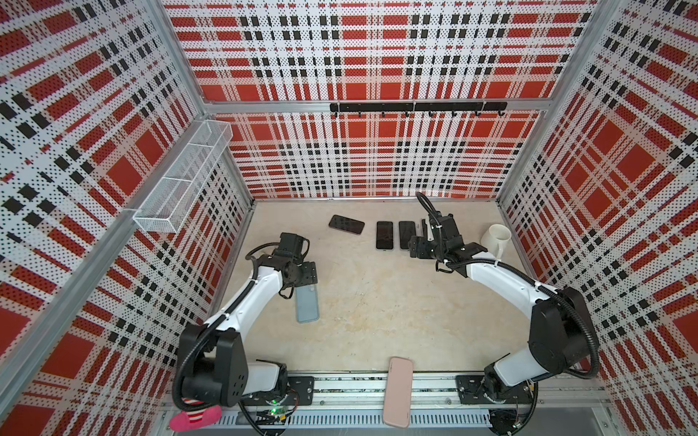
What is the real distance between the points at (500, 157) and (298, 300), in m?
0.981
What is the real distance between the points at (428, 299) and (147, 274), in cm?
83.9
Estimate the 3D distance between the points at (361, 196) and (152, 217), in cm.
82.5
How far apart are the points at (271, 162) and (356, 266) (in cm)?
56.2
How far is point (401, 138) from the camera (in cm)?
104.7
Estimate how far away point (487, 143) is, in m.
1.057
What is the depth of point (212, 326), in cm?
43.6
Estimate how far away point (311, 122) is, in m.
0.981
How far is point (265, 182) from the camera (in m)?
1.203
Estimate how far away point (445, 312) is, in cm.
90.7
